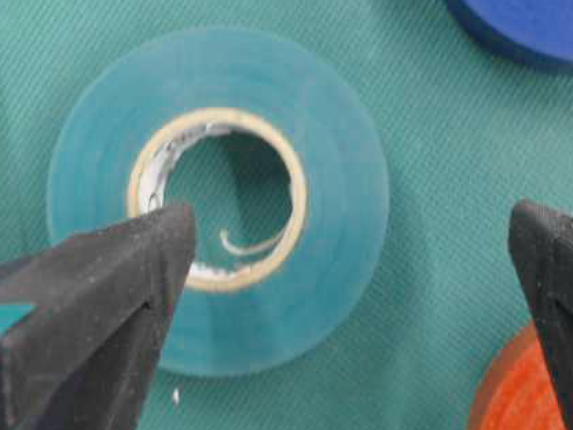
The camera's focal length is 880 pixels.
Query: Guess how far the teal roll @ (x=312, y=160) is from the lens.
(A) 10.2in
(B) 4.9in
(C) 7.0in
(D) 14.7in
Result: (C)
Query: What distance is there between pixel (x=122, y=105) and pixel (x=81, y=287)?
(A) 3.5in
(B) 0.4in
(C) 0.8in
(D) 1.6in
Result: (A)
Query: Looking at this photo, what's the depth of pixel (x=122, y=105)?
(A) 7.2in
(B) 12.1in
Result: (A)
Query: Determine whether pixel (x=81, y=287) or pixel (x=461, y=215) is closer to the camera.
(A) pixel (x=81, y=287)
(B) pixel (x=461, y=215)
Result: (A)
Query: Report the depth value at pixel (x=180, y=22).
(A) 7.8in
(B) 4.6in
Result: (A)
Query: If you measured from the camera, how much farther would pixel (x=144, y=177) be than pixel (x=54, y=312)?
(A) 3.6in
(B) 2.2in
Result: (A)
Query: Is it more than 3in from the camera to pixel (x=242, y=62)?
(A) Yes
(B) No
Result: (A)
